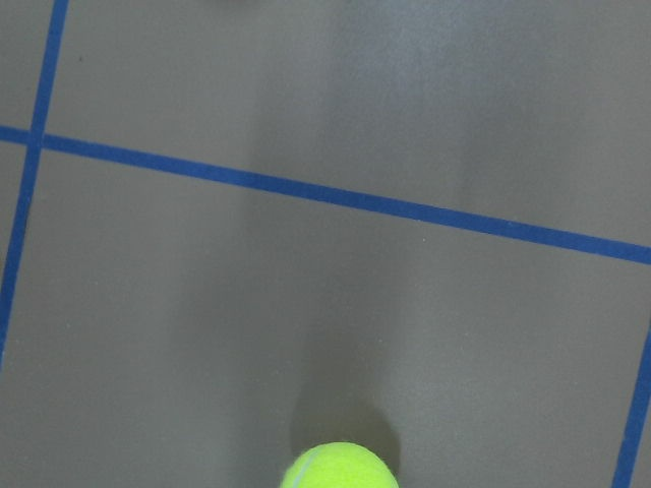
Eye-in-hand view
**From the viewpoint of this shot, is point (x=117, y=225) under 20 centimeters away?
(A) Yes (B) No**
B

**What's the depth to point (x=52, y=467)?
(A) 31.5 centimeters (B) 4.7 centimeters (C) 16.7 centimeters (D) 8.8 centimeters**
A

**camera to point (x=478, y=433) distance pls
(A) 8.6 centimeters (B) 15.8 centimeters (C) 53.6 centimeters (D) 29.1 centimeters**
D

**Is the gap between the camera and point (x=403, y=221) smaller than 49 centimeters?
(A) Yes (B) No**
A

